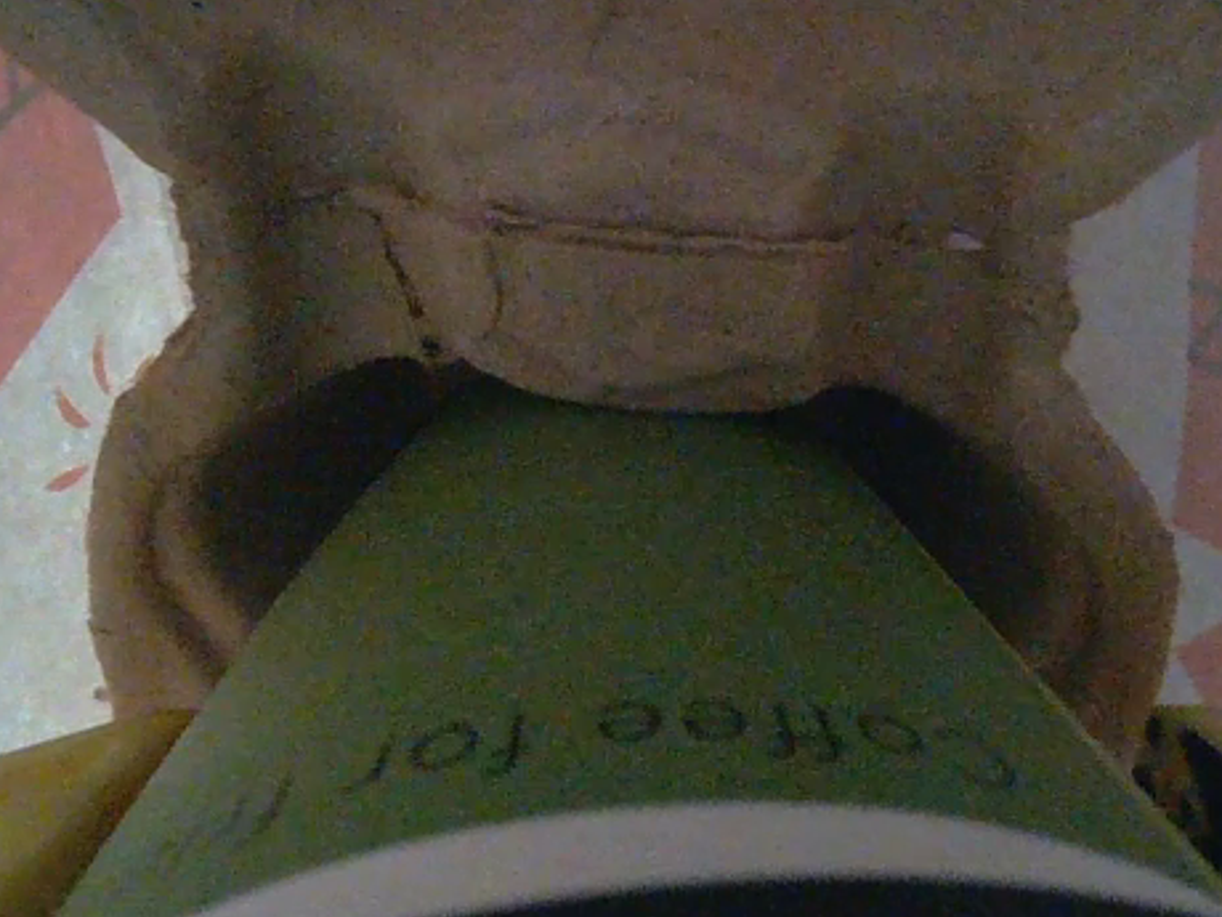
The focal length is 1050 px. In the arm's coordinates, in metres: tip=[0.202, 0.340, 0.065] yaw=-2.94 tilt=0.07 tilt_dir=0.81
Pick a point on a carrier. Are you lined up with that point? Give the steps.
Carrier: pixel (652, 205)
Spot straight below the gripper: (700, 445)
Offset right in the image ≈ -0.003 m
Offset up in the image ≈ 0.045 m
Image right, in the arm's axes = (cos(yaw), sin(yaw)) = (cos(-2.94), sin(-2.94)) = (-0.980, -0.200)
Image up, in the arm's axes = (-sin(yaw), cos(yaw)) = (0.200, -0.980)
Move = offset right × image right + offset up × image up = -0.003 × (-0.980, -0.200) + 0.045 × (0.200, -0.980) = (0.012, -0.043) m
New position = tip + move = (0.202, 0.340) + (0.012, -0.043) = (0.214, 0.297) m
Distance to move = √(0.012² + (-0.043)²) = 0.045 m
Lined up (within 0.02 m)? 0.045 ≥ 0.02, so no
